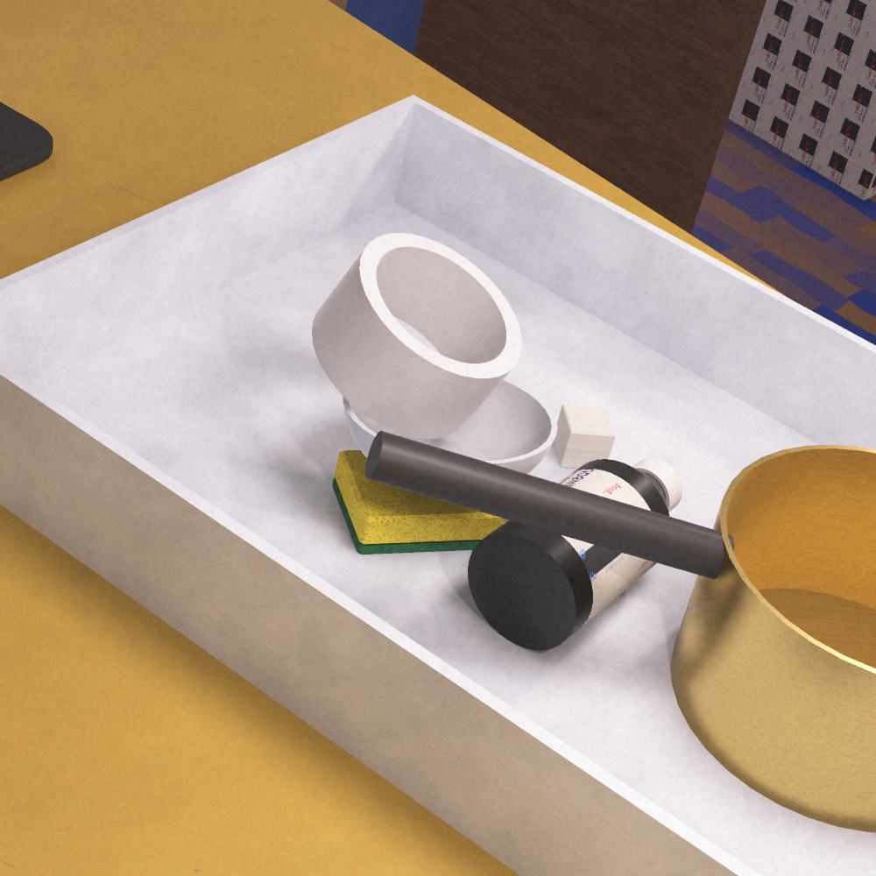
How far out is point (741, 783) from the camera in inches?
36.75

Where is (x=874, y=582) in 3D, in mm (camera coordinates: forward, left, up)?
(1041, -225, -74)

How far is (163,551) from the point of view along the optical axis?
92.6cm

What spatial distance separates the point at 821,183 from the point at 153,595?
2736 mm

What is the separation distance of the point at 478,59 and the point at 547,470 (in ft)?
5.461

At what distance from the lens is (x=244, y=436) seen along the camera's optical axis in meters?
1.065

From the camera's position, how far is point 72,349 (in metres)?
1.078

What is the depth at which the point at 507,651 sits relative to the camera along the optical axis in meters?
0.973

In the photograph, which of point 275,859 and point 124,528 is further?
point 124,528

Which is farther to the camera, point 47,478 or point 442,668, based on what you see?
point 47,478

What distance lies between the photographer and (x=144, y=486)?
0.916 meters

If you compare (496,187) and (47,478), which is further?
(496,187)

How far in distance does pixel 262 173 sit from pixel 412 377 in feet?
0.746

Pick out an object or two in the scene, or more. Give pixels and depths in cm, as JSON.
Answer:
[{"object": "bottle", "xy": [561, 570], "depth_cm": 94.0}]

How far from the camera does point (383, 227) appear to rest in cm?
126.1

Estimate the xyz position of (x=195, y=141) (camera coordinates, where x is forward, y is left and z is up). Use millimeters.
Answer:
(1304, 157, 192)

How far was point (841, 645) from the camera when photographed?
1.021m

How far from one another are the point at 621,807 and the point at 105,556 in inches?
11.26
